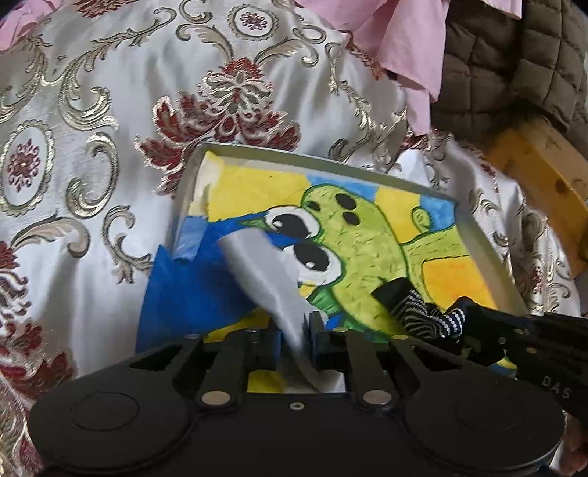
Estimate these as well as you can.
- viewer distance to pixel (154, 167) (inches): 8.6
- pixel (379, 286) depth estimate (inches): 9.2
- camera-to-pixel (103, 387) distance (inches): 2.1
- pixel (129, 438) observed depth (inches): 1.5
